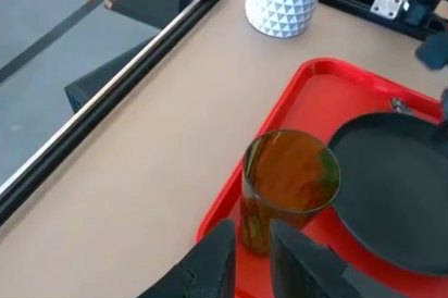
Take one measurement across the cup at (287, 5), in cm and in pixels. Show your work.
True span ≈ 11.4 cm
Opposite edges: (246, 5), (315, 5)
Span in pixels = 315 − 246 = 69 px
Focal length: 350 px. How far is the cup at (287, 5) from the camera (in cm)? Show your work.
Distance from the camera = focal length × true span ÷ span in pixels = 350 × 11.4 ÷ 69 = 57.8 cm
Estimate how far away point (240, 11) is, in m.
0.61
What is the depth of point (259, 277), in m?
0.41
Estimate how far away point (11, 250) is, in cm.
42.1
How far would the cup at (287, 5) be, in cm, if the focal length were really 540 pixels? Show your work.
Distance from the camera = focal length × true span ÷ span in pixels = 540 × 11.4 ÷ 69 = 89.2 cm
